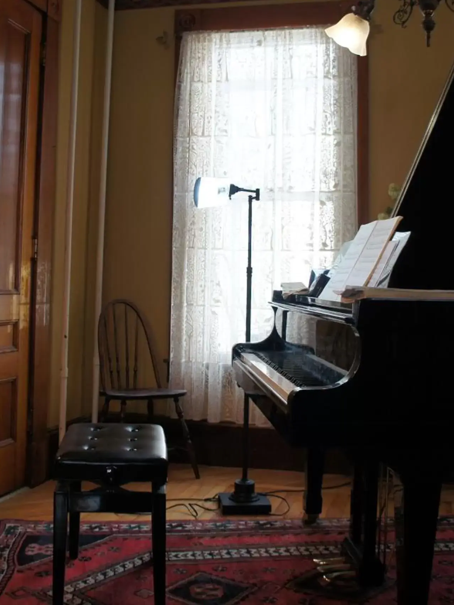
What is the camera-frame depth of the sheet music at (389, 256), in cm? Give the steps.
Opposite edges: (402, 232), (376, 287)
Physical size across the view ≈ 17.3 cm
Size in the image = √((402 − 376)² + (287 − 232)²) = 61 px
Focal length ≈ 710 px
Distance from the camera = focal length × physical size / size in the image = 710 × 17.3 / 61 = 201.4 cm
